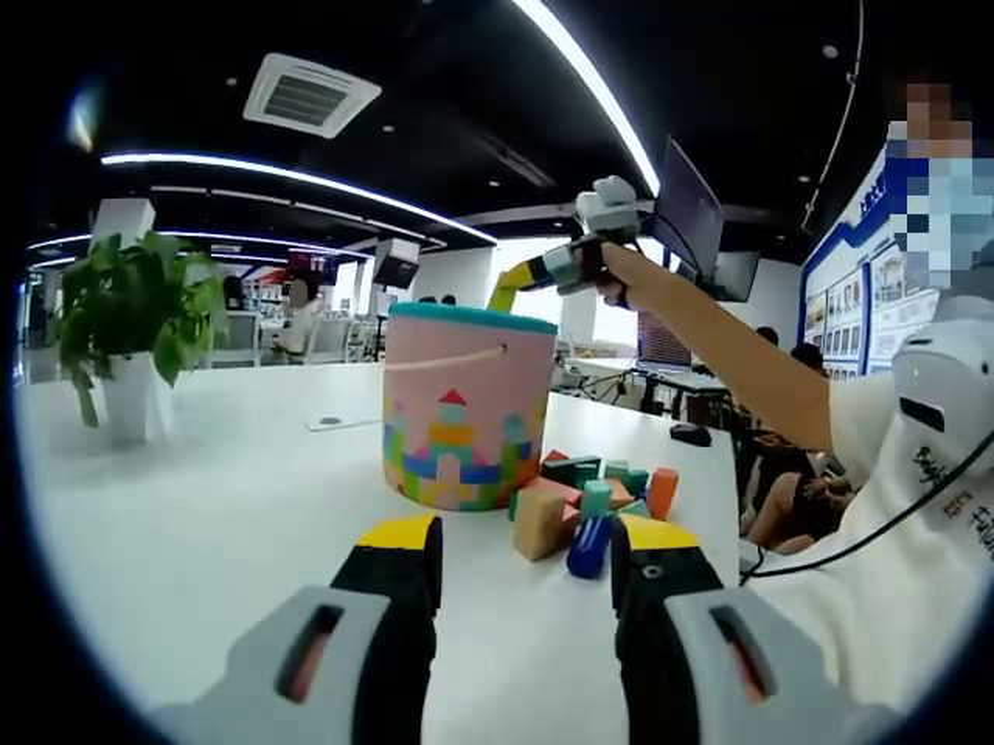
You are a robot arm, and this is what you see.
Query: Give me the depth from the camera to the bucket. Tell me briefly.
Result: Somewhere near 29.2 cm.
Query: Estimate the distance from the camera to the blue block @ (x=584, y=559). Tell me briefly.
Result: 22.6 cm from the camera.
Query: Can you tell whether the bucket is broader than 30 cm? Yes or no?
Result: no
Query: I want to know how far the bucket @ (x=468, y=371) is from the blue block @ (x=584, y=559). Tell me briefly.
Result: About 19.0 cm.
